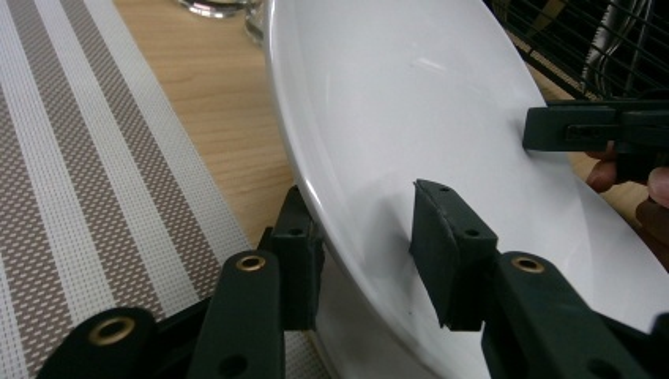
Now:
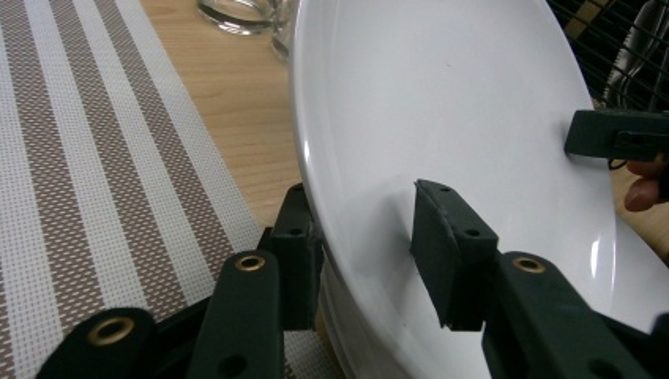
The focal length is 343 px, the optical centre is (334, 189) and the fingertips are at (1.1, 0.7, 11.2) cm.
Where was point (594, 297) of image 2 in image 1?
[577, 282]
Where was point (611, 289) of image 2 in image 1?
[591, 272]
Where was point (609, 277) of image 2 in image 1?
[587, 260]
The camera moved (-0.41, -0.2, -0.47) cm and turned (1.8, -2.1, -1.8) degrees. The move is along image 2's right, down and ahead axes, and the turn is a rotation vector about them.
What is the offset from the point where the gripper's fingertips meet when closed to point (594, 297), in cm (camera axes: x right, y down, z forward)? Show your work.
Same point in image 1: (577, 282)
Lens distortion: small
Corrected for the turn = (577, 282) rotated by (-1.8, 2.1, 1.8) degrees = (596, 305)
Parallax in y = 305 - 297 = 8 px, too small to triangulate
Estimated depth ≈ 17.5 cm
Right of the camera ≈ 13.4 cm
Down from the camera ≈ 5.6 cm
From the fingertips = (right, down, depth) - fingertips = (13.4, 5.6, 17.5) - (1.1, 0.7, 11.2) = (12.3, 4.9, 6.3) cm
Between the fingers? no
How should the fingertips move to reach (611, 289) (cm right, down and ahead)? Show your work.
Same point in image 1: (591, 272)
Lens distortion: small
Corrected for the turn = (591, 272) rotated by (-1.8, 2.1, 1.8) degrees = (611, 295)
Parallax in y = 295 - 289 = 6 px, too small to triangulate
Estimated depth ≈ 18.0 cm
Right of the camera ≈ 14.7 cm
Down from the camera ≈ 5.3 cm
From the fingertips = (right, down, depth) - fingertips = (14.7, 5.3, 18.0) - (1.1, 0.7, 11.2) = (13.6, 4.6, 6.8) cm
Between the fingers? no
